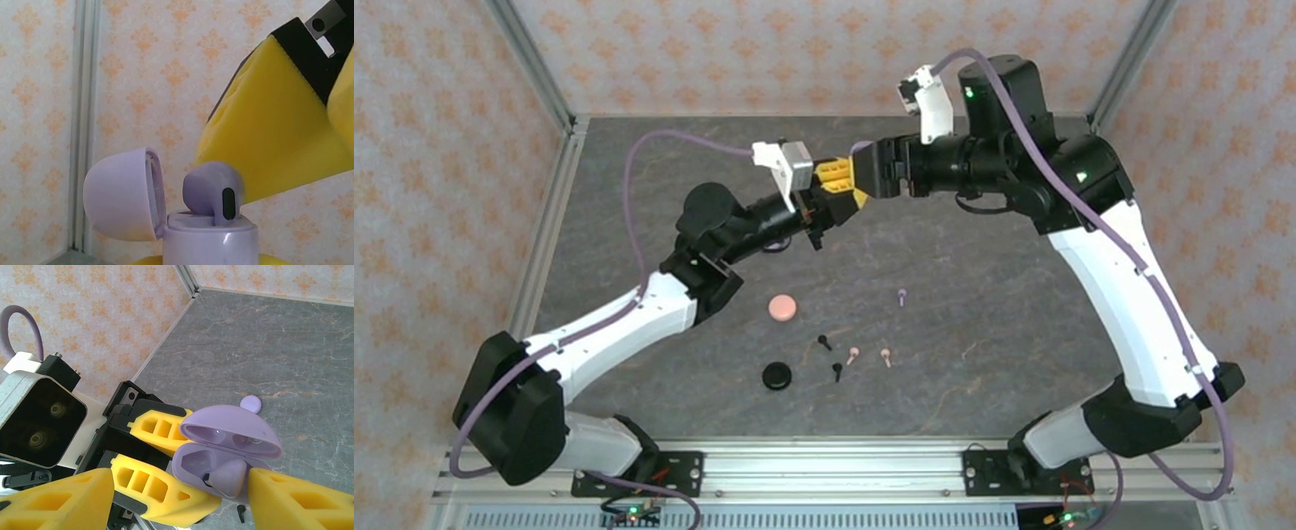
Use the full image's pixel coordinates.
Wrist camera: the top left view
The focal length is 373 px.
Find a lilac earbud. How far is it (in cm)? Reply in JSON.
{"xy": [214, 192], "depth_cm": 7.7}
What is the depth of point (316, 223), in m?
0.659
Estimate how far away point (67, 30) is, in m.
0.723
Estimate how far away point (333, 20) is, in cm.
14.9
